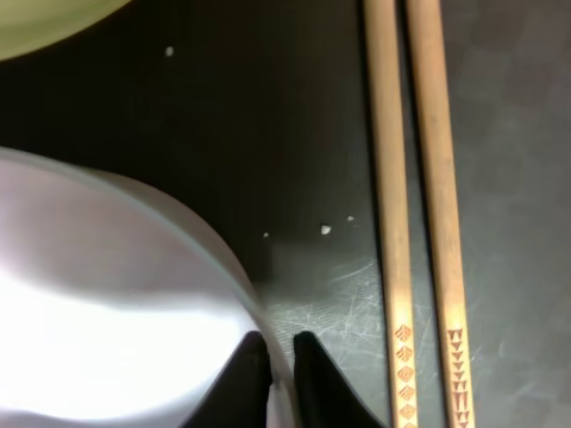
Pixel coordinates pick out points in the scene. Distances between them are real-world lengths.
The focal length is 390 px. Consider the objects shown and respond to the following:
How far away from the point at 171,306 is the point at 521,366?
0.369 ft

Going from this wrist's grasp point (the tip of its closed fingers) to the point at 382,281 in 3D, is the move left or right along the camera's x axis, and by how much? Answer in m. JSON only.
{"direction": "right", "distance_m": 0.032}

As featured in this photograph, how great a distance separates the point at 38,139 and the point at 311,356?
9.1cm

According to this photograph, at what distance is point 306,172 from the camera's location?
10.7 cm

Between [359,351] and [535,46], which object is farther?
[359,351]

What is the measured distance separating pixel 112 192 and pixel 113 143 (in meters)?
0.013

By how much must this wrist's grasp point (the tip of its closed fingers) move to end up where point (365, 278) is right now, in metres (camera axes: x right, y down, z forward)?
(0.027, -0.015, 0.021)

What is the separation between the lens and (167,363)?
119 mm

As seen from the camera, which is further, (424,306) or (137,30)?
(424,306)

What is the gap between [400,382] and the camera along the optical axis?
121 millimetres

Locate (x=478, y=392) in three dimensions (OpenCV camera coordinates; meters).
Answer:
(0.063, 0.059, 0.127)

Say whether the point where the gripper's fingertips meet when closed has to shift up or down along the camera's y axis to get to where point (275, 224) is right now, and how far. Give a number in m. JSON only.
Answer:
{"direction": "up", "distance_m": 0.031}

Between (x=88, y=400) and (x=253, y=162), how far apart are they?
0.308 feet

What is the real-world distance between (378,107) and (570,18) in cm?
5.3

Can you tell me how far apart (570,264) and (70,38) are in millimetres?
154

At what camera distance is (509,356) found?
0.407 feet

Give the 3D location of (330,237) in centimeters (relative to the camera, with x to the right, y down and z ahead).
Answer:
(1.3, 0.7, 11.2)

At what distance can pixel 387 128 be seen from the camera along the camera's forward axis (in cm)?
10.2

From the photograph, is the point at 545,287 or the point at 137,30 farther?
the point at 545,287

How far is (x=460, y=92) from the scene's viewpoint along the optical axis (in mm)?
103

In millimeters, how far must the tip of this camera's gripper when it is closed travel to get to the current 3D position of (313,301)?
26

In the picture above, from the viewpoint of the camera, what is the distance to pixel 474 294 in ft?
0.388

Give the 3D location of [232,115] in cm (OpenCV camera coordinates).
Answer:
(-1.4, -2.6, 10.3)

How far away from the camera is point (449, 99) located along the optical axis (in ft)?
0.339

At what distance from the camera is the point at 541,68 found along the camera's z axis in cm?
10.2
